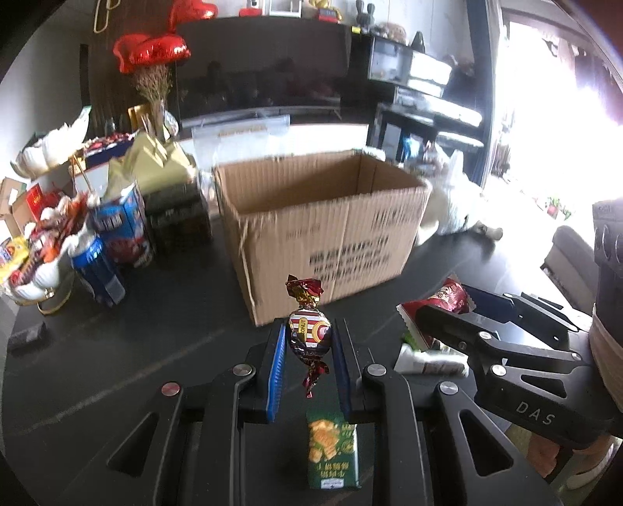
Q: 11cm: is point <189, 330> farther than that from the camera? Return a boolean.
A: True
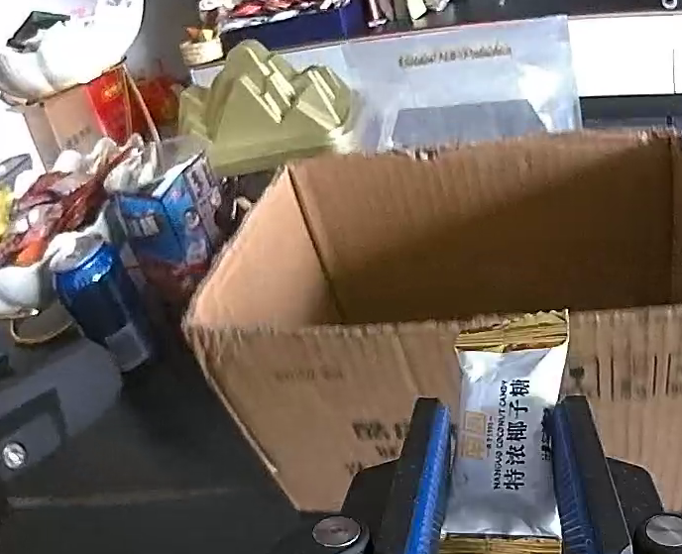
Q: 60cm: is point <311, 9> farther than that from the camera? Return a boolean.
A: True
